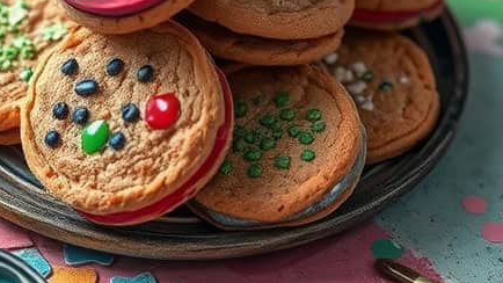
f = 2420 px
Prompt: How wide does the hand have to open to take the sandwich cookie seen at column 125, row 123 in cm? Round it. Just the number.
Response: 7

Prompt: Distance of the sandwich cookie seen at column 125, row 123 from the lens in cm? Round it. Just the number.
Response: 78

